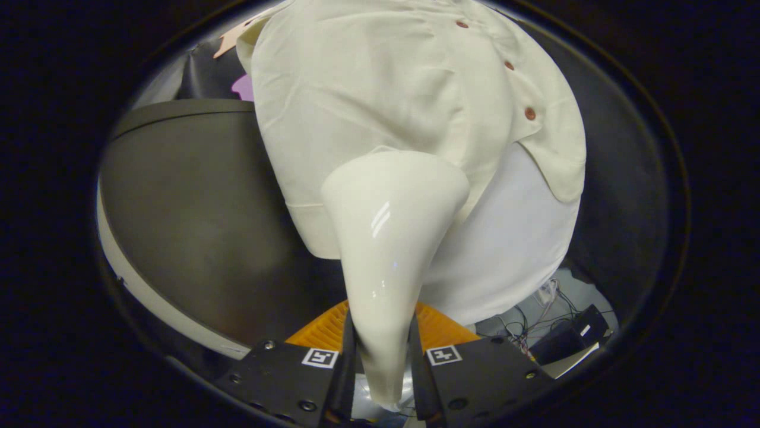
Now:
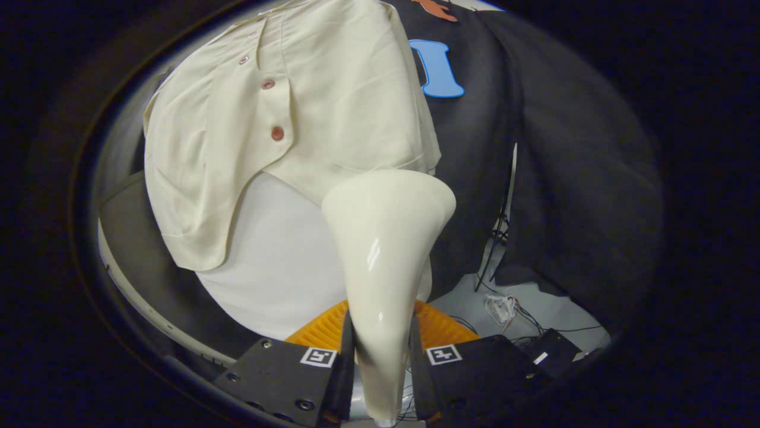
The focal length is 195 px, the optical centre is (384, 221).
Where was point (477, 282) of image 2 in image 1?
hidden
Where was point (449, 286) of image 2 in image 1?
hidden
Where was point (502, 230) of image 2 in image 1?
hidden
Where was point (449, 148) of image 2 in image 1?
hidden
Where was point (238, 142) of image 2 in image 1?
[509, 96]
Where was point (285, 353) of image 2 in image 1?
on the gripper
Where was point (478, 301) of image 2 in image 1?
hidden
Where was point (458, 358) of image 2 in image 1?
on the gripper
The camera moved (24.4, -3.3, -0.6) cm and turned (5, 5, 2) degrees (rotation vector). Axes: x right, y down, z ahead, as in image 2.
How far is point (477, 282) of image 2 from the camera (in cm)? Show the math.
In image 1: hidden, so can't triangulate
Depth by eye: about 94.9 cm
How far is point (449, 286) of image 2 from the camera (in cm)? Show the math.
In image 1: hidden, so can't triangulate
Depth by eye: about 91.9 cm
